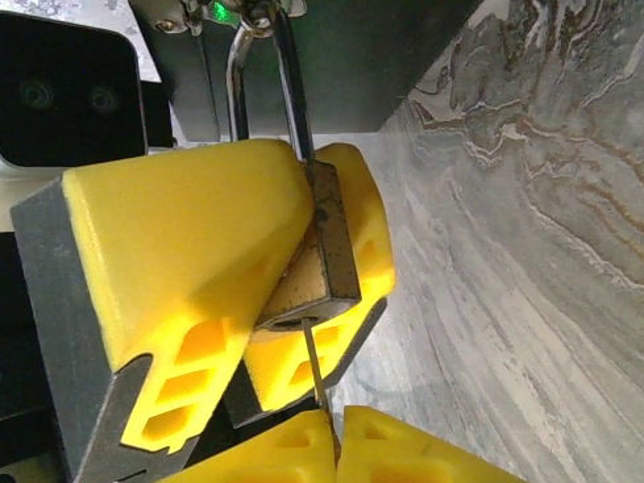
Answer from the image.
Which of the two, pixel (157,140) or pixel (11,450), is further from the camera?
pixel (157,140)

What depth would a depth sensor at the camera report for pixel (32,109)? (in cm) Round it. Spell it out.
fourteen centimetres

What is the distance between pixel (11,450) and pixel (79,474), measured point to point? (in cm) Round it. Spell it out.
four centimetres

Need the farther of pixel (361,3) and pixel (124,54) from the camera.
pixel (124,54)

Please determine how far apart pixel (150,104) and pixel (32,109) are. (in cm) Round it. Spell it out.
four centimetres

